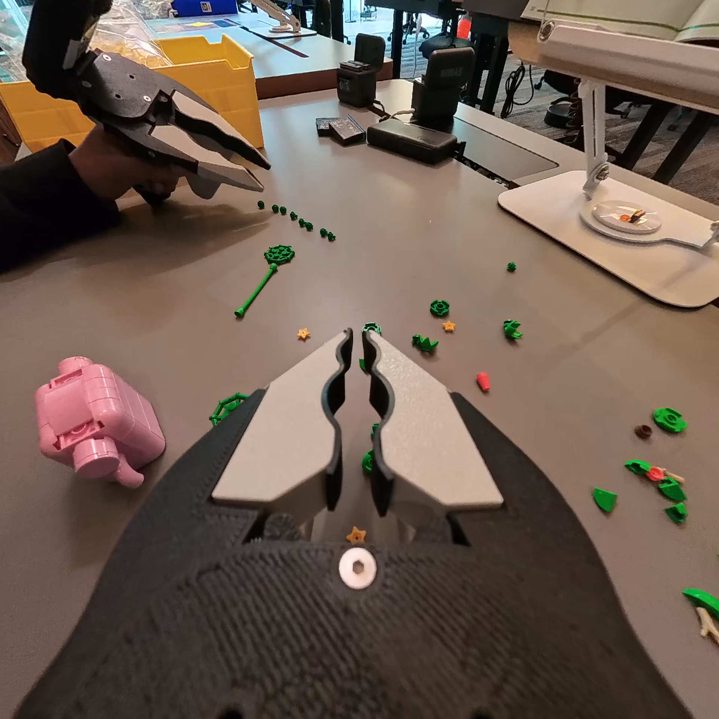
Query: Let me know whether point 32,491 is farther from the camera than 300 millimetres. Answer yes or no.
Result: no
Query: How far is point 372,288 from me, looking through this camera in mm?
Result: 273
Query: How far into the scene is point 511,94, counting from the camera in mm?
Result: 1560
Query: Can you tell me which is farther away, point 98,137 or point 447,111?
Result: point 447,111
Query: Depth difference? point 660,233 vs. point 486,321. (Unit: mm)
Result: 54
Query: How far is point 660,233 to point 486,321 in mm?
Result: 224
